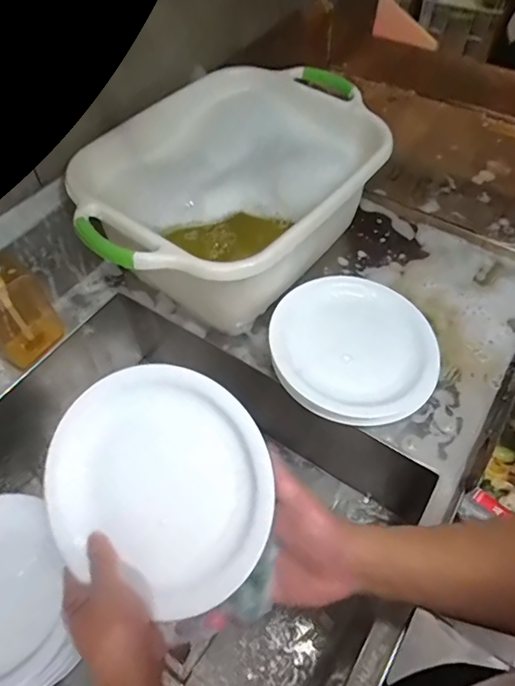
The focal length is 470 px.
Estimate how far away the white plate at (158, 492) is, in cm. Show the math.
Endpoints: (158, 364), (159, 623)
Actual span ~ 25.1 cm
Span in the image = sqrt((159 - 158)**2 + (623 - 364)**2) = 259 px
Distance = focal length * actual span / span in the image = 470 * 25.1 / 259 = 45.5 cm
